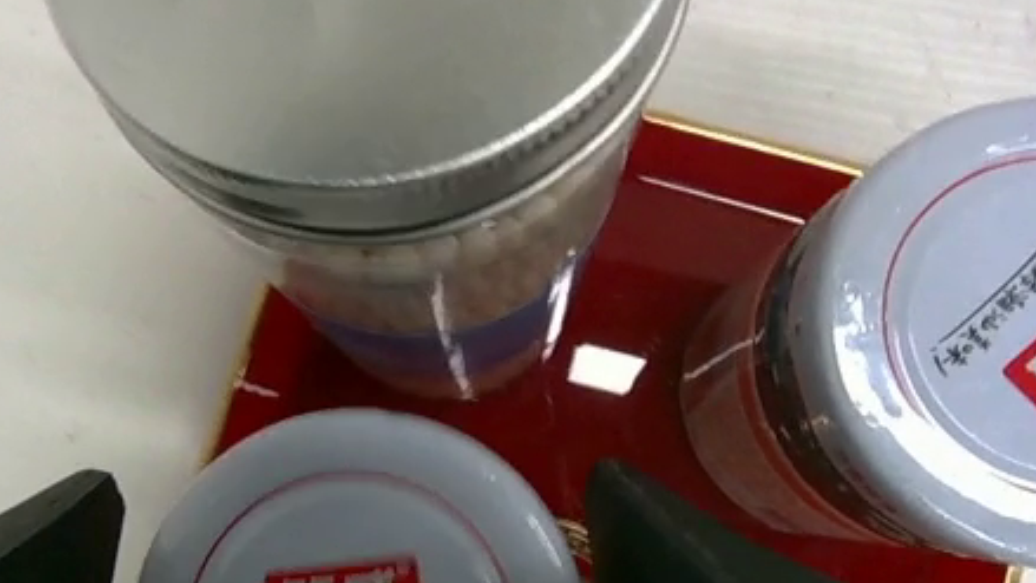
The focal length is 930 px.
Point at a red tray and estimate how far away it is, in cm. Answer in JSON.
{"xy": [704, 204], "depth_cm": 21.8}
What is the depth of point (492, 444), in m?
0.22
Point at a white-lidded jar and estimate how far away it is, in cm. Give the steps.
Position in the image: (914, 376)
Edge pixels: (907, 142), (907, 539)
Span in the image = 539 - 142 = 397 px
True span ≈ 5.3 cm
Depth = focal length · true span / span in the image = 930 · 5.3 / 397 = 12.4 cm
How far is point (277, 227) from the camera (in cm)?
8.6
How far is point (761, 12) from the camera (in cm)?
22.6
